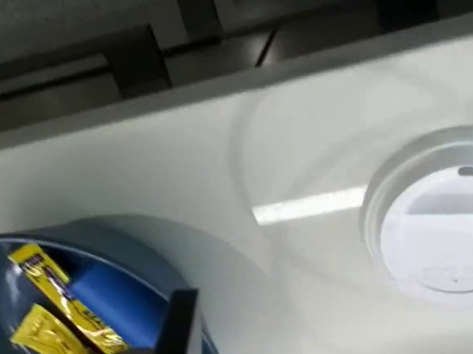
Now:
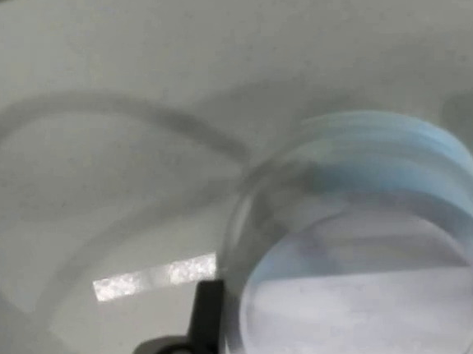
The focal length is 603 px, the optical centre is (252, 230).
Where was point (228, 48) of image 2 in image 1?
[398, 115]
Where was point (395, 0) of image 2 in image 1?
out of view
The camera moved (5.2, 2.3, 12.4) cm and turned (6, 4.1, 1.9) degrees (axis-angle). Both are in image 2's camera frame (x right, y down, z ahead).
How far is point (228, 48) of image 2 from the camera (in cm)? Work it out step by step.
In image 1: (398, 115)
Lens distortion: small
Without the rotation = (398, 115) rotated by (-6, -4.1, -1.9) degrees = (349, 177)
Disparity in y = 177 - 48 = 129 px
Pixels from centre = 177 - 230 = -53 px
Depth = (focal length · move down - pixels from centre · move ahead) / disparity = (603 · 2.3 - (-53) · 12.4) / 129 = (1386.9 - (-657.2)) / 129 = 2044.1 / 129 = 15.8 cm
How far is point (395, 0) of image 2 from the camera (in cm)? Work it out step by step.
In image 1: out of view, so can't triangulate
Depth by eye ≈ 15.2 cm
